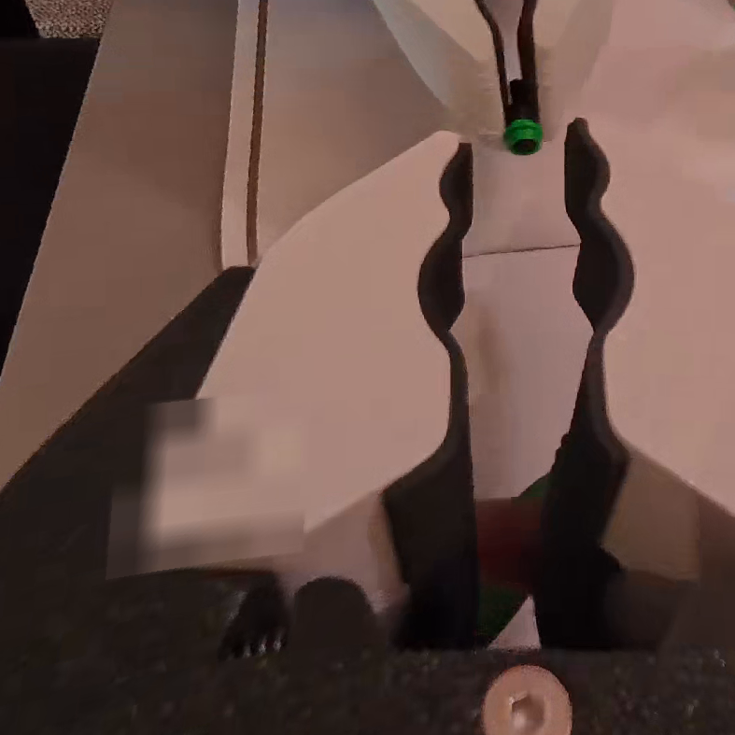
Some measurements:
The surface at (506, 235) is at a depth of 17.4 centimeters.
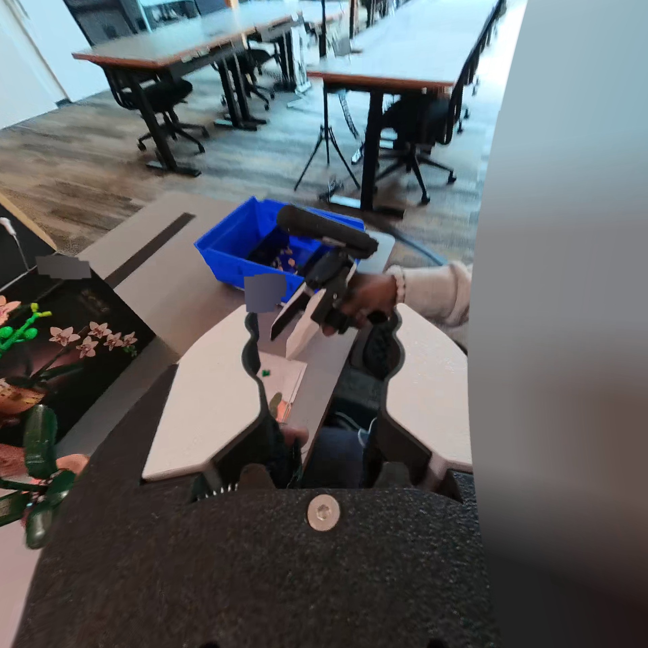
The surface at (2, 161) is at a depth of 269.1 centimeters.
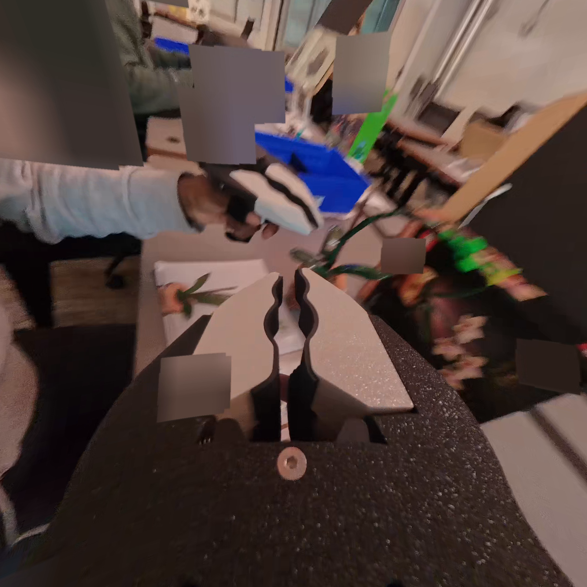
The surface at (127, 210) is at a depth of 29.8 centimeters.
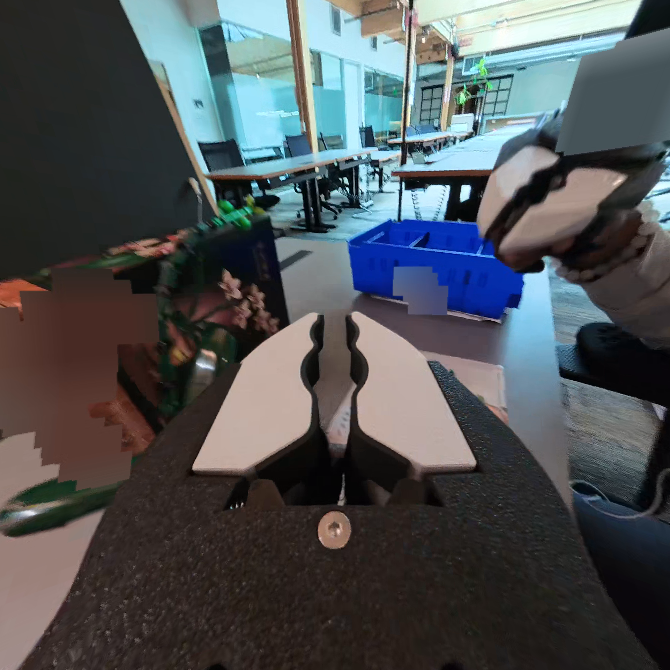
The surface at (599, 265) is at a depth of 24.2 centimeters.
